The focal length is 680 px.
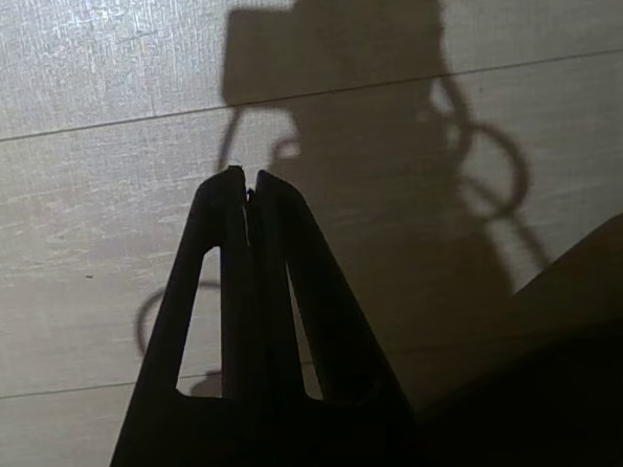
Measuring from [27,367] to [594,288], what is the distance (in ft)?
1.332

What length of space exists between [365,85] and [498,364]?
0.231 meters

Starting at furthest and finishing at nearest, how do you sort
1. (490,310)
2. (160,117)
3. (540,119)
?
(490,310) > (540,119) > (160,117)

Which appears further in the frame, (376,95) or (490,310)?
(490,310)

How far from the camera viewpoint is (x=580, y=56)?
0.447m

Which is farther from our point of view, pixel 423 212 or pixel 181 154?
pixel 423 212

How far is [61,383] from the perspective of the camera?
487 mm

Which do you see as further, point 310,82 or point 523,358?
point 523,358

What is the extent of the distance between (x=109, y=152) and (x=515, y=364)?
32.7cm

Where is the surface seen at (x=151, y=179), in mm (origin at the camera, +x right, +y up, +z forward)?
(-105, 36, 435)

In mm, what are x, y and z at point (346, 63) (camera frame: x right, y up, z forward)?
(19, 105, 426)

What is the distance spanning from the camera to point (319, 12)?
0.412m

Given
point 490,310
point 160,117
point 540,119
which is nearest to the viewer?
point 160,117

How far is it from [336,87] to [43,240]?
21.8cm

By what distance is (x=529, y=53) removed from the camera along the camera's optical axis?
441 mm

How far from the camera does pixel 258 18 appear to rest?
40.7 cm

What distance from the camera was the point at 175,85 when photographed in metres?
0.415

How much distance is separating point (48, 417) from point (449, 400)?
0.989 feet

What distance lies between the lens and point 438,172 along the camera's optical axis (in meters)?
0.463

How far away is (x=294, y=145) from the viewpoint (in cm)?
44.1

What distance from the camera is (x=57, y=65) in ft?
1.307

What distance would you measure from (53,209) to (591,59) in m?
0.350

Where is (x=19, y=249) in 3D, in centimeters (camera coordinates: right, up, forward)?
(-20.0, -1.1, 44.1)
